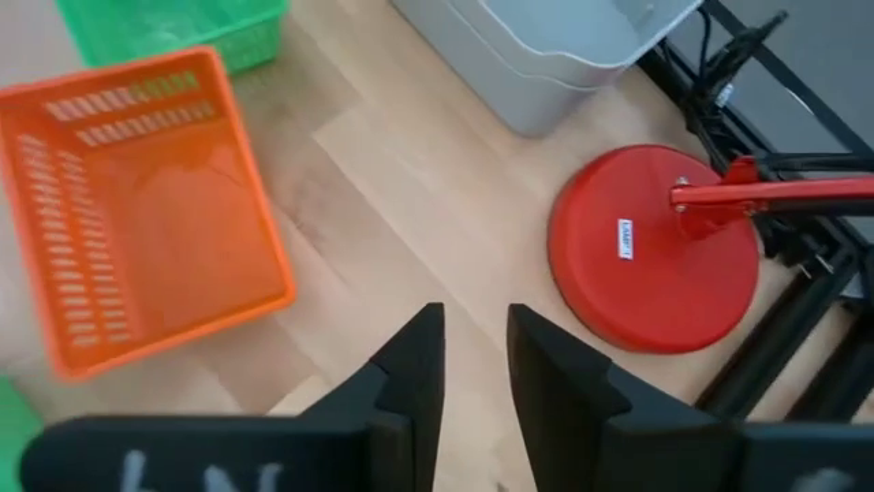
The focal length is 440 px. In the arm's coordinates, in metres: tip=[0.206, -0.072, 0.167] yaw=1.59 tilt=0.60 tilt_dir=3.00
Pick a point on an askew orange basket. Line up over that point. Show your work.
Askew orange basket: pixel (156, 258)
Going straight down, the gripper lands at: (421, 342)
Error right in the picture ≈ -0.166 m
Error up in the picture ≈ 0.049 m
Picture right, in the arm's axes = (cos(yaw), sin(yaw)) = (cos(1.59), sin(1.59)) = (-0.019, 1.000)
Picture up, in the arm's axes = (-sin(yaw), cos(yaw)) = (-1.000, -0.019)
Move = error right · picture right + error up · picture up = -0.166 · (-0.019, 1.000) + 0.049 · (-1.000, -0.019) = (-0.046, -0.167) m
Target = tip + move = (0.206, -0.072) + (-0.046, -0.167) = (0.160, -0.239) m
Length of the move = √((-0.046)² + (-0.167)²) = 0.173 m
Lined up already (within 0.02 m)? 0.173 ≥ 0.02, so no
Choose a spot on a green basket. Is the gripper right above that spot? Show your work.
Green basket: pixel (126, 29)
Going straight down, the gripper lands at: (421, 342)
Error right in the picture ≈ -0.209 m
Error up in the picture ≈ 0.210 m
Picture right, in the arm's axes = (cos(yaw), sin(yaw)) = (cos(1.59), sin(1.59)) = (-0.019, 1.000)
Picture up, in the arm's axes = (-sin(yaw), cos(yaw)) = (-1.000, -0.019)
Move = error right · picture right + error up · picture up = -0.209 · (-0.019, 1.000) + 0.210 · (-1.000, -0.019) = (-0.206, -0.213) m
Target = tip + move = (0.206, -0.072) + (-0.206, -0.213) = (0.000, -0.285) m
Length of the move = √((-0.206)² + (-0.213)²) = 0.296 m
Lined up (within 0.02 m)? 0.296 ≥ 0.02, so no
